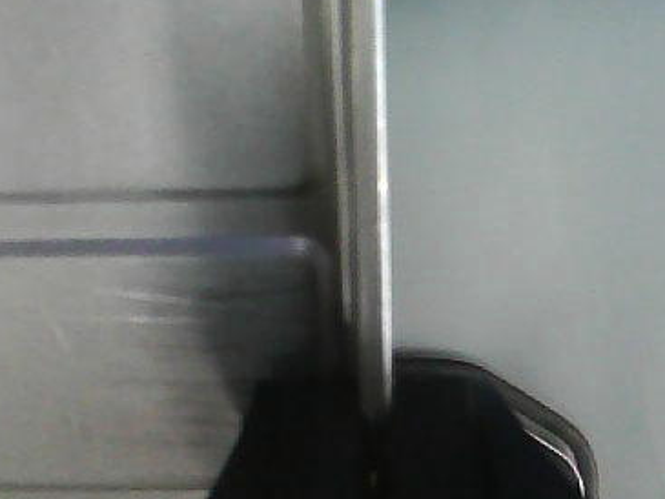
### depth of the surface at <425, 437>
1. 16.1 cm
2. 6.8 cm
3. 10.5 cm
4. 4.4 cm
3. 10.5 cm

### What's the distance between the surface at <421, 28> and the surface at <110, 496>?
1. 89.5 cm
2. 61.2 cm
1. 89.5 cm

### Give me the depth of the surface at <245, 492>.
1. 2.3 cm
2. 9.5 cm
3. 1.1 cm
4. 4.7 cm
2. 9.5 cm

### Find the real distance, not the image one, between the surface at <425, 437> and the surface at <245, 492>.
2.2 cm

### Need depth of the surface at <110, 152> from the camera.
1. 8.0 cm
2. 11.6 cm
2. 11.6 cm

